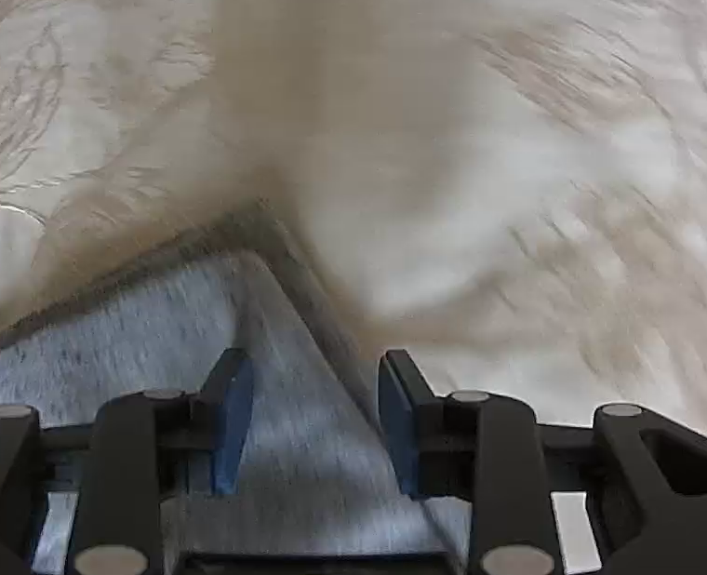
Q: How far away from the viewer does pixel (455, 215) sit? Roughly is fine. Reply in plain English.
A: Measured from the camera, pixel (455, 215) is 180 millimeters away.
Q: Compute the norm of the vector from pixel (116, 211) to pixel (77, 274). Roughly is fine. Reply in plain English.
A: The 3D distance between pixel (116, 211) and pixel (77, 274) comes to 21 millimeters.
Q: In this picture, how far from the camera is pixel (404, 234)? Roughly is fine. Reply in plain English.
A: From the lens, pixel (404, 234) is about 178 millimeters away.
